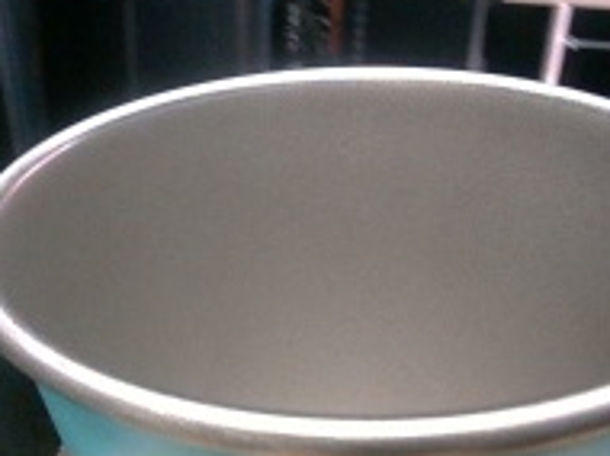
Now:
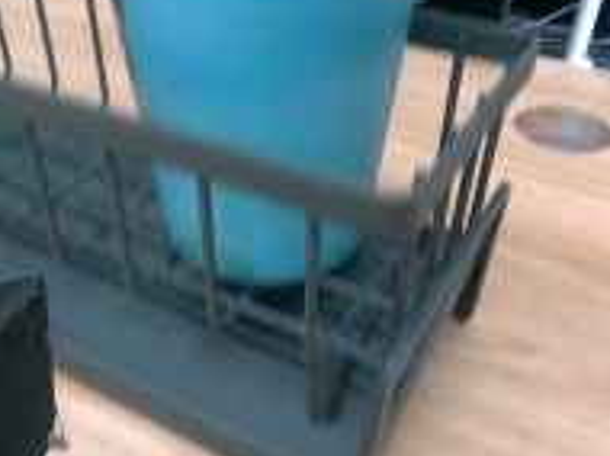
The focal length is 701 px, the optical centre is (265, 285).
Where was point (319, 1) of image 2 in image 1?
out of view
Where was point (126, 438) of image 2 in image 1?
out of view
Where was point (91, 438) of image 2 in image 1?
out of view
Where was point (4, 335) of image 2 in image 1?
on the gripper
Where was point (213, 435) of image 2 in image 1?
out of view
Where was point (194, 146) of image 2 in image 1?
out of view
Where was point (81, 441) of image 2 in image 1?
out of view
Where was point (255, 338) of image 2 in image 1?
out of view
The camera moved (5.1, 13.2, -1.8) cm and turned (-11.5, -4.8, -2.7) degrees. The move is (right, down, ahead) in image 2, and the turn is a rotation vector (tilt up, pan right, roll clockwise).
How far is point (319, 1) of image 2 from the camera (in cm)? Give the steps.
In image 1: out of view, so can't triangulate
Depth ~ 13.3 cm
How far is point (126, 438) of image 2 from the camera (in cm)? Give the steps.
In image 1: out of view, so can't triangulate
Depth ~ 20.9 cm
